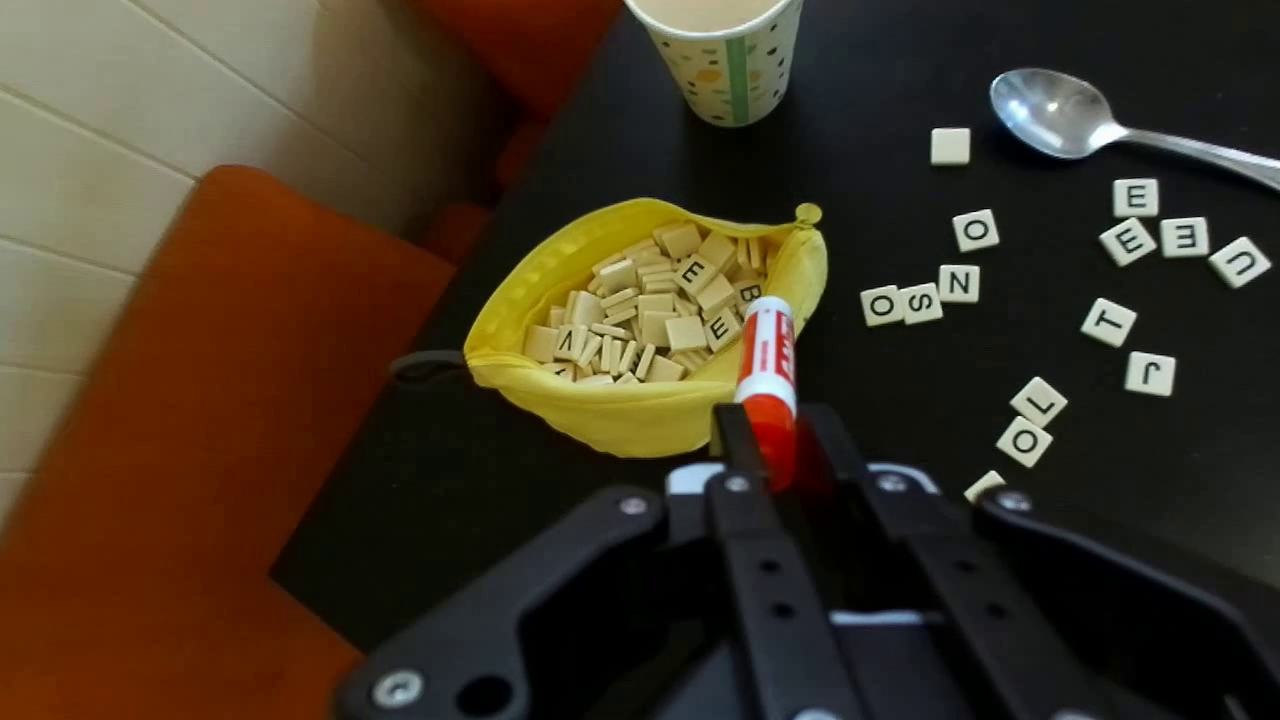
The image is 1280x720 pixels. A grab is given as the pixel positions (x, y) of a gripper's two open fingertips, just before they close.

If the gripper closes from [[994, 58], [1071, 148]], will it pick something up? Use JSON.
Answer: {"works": false, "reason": "finger_hits_object"}

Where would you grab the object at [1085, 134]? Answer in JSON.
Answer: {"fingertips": [[963, 125], [1127, 83]]}

